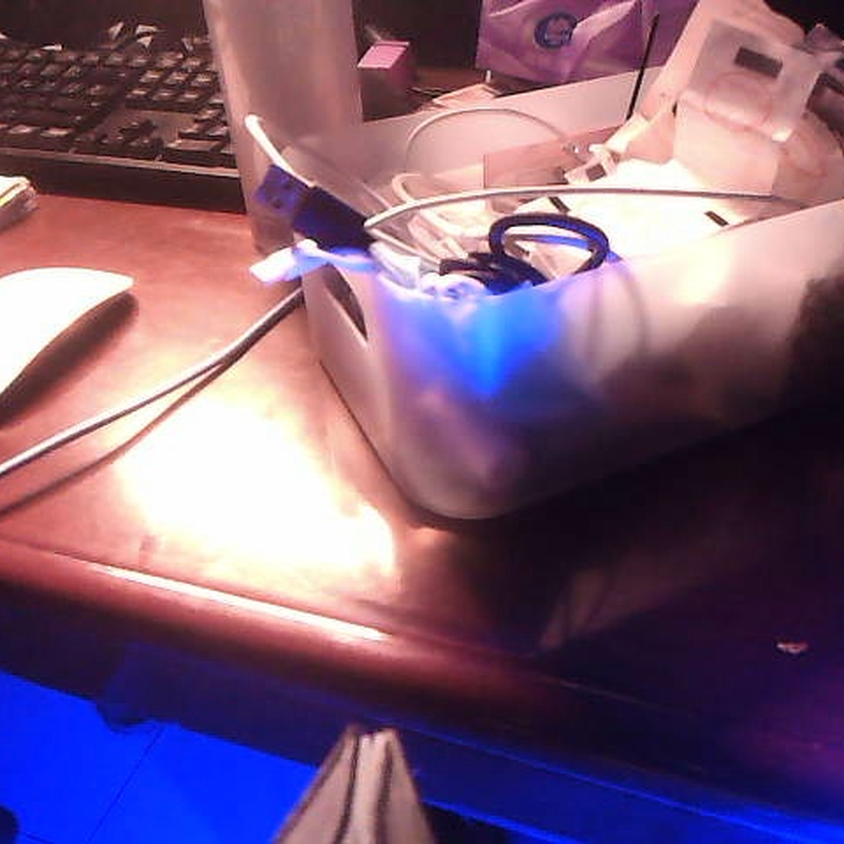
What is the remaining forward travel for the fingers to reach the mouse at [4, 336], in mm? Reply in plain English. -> Depth-wise, along the approach, the mouse at [4, 336] lies in front of the fingers by 252 mm.
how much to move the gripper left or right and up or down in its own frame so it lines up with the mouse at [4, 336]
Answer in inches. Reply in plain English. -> The alignment correction needed for the mouse at [4, 336] in the tool frame is 7.2 in left and 2.1 in down.
